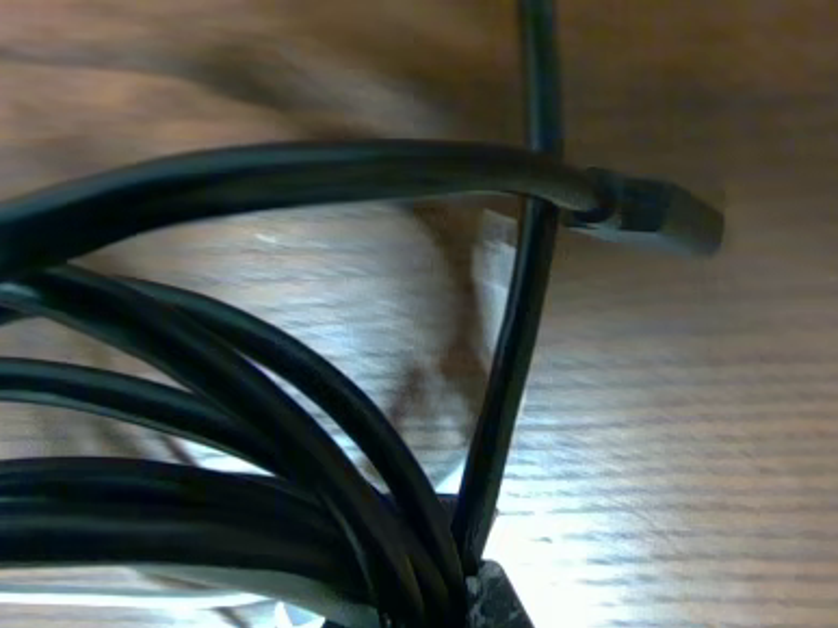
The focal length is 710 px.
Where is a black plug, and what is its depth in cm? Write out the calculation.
Position in the image: (652, 217)
Endpoints: (640, 245), (653, 181)
Size in the image = sqrt((653 - 640)^2 + (245 - 181)^2) = 65 px
Physical size: about 1.1 cm
Depth = focal length * physical size / size in the image = 710 * 1.1 / 65 = 12.0 cm
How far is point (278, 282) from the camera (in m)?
0.136
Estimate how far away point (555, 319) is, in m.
0.132
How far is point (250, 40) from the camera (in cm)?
12.4
